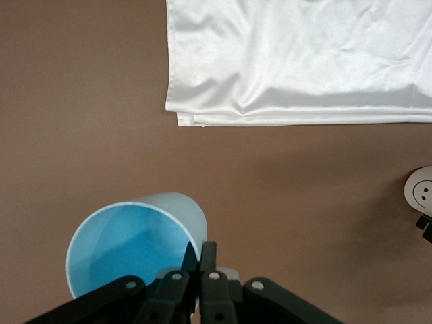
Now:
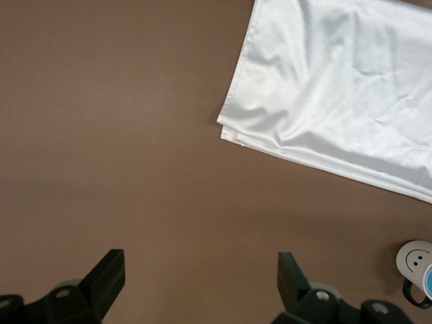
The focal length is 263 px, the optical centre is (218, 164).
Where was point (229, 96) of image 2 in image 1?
[172, 78]
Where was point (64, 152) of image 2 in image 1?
[31, 190]
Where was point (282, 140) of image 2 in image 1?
[243, 106]
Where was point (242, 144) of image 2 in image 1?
[203, 125]
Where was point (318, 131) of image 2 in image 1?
[279, 83]
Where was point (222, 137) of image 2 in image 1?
[180, 124]
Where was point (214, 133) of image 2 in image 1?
[170, 122]
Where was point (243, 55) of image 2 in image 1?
[170, 28]
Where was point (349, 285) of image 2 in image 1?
[363, 236]
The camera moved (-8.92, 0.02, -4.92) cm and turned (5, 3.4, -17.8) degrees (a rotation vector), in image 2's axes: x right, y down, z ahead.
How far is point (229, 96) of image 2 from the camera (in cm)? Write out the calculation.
In image 1: (172, 78)
Lens distortion: small
Corrected for the turn = (172, 78) rotated by (-5, -3.4, 17.8) degrees = (182, 90)
Parallax in x = 182 - 229 = -47 px
Pixels from centre = 182 - 218 = -36 px
Depth = (focal length * move right - pixels from centre * move ahead) / parallax = (263 * (-8.92) - (-36) * (-4.92)) / (-47) = (-2345.96 - 177.12) / (-47) = -2523.08 / (-47) = 53.7 cm
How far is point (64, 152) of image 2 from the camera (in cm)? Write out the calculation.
In image 1: (31, 190)
Lens distortion: small
Corrected for the turn = (31, 190) rotated by (-5, -3.4, 17.8) degrees = (4, 151)
Parallax in x = 4 - 64 = -60 px
Pixels from centre = 4 - 218 = -214 px
Depth = (focal length * move right - pixels from centre * move ahead) / parallax = (263 * (-8.92) - (-214) * (-4.92)) / (-60) = (-2345.96 - 1052.88) / (-60) = -3398.84 / (-60) = 56.6 cm
